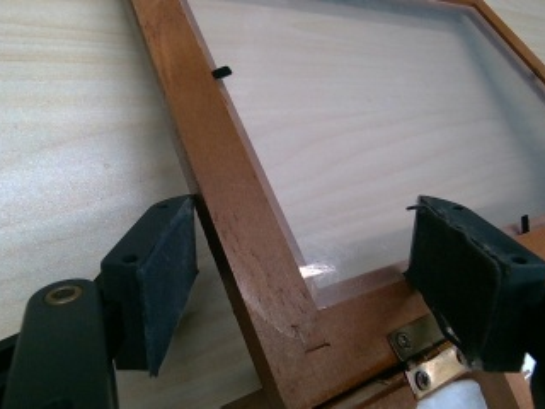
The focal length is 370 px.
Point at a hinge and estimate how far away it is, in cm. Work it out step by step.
Pixel: (431, 357)
Opposite edges: (411, 322), (442, 383)
Apparent size = sqrt((442 - 411)^2 + (383 - 322)^2) = 68 px
Actual size: about 1.6 cm
Distance from the camera = focal length * actual size / apparent size = 370 * 1.6 / 68 = 8.7 cm
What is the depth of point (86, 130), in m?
0.126
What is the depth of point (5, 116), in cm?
11.6
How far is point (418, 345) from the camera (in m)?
0.090
